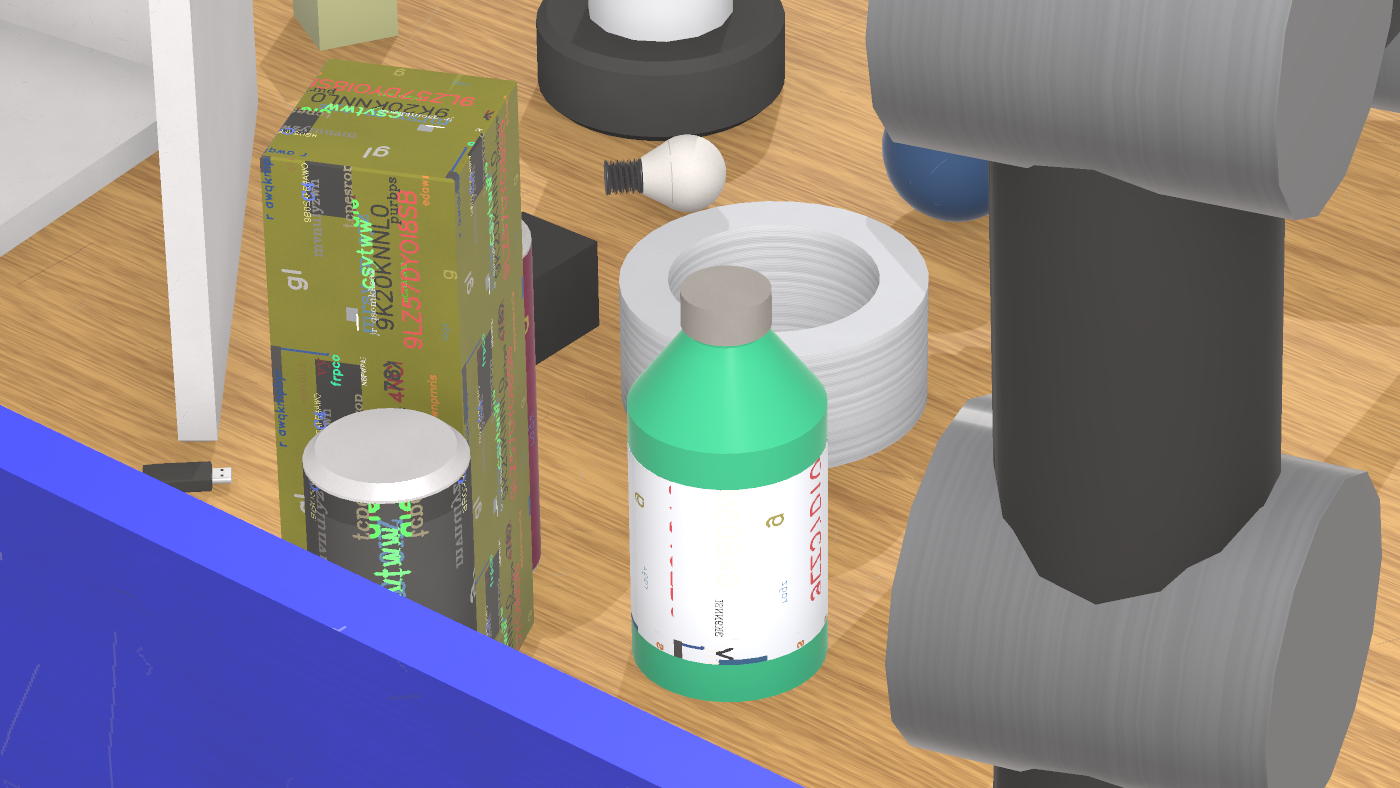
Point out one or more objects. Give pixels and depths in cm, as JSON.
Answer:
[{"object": "plug", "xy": [189, 475], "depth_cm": 211.4}, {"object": "bottle", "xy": [728, 501], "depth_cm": 195.8}]

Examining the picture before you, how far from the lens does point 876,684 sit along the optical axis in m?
2.007

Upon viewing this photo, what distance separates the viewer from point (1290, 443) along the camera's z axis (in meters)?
2.134

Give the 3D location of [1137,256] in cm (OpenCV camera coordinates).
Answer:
(12.0, -3.8, 164.0)

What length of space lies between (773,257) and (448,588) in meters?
0.329

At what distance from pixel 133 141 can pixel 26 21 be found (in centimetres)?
10.3

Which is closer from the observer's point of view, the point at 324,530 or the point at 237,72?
the point at 324,530

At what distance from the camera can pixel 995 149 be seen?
1634 mm

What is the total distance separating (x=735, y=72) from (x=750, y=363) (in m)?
0.386

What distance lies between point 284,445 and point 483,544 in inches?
2.93

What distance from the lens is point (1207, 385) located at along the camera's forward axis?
1.670m

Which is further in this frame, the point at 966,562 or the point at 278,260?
the point at 278,260

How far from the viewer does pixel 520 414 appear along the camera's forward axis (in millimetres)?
1988

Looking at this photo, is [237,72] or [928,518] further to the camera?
[237,72]

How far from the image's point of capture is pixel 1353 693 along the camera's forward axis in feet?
5.859

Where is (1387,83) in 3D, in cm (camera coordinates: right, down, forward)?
(21.6, -9.7, 187.9)

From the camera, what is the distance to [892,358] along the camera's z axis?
2118 mm

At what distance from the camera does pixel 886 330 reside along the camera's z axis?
2.111 m
